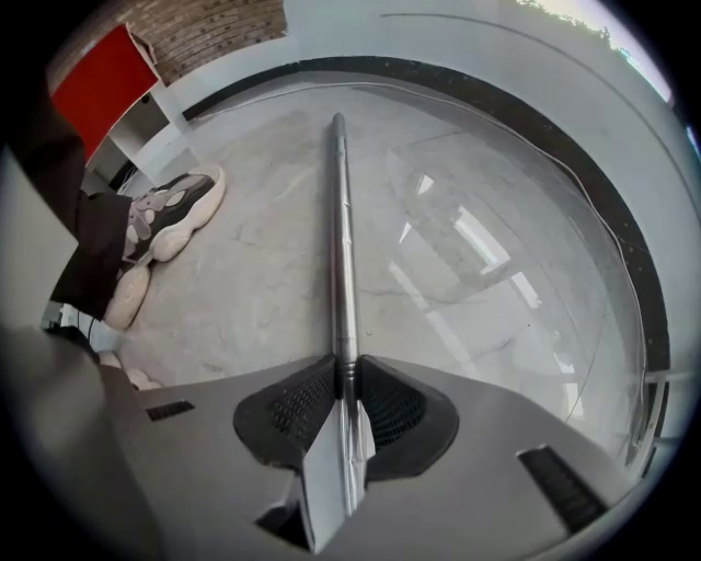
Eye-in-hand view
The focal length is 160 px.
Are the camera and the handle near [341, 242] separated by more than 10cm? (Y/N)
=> Y.
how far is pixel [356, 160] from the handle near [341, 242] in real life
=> 13cm.
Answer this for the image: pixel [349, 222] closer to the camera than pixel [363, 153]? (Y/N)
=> Y.
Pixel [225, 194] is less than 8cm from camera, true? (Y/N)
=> N.
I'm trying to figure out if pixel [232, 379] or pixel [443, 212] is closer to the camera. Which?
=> Pixel [232, 379].
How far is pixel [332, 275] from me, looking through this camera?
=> 13cm.
